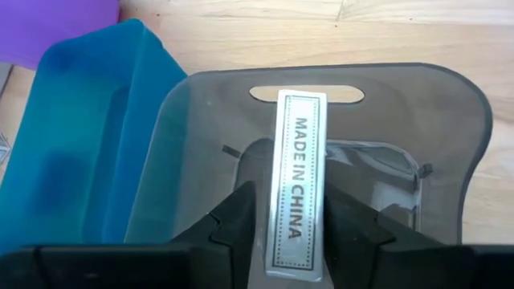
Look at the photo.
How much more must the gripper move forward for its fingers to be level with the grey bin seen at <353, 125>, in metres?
0.048m
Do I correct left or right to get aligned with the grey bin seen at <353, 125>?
right
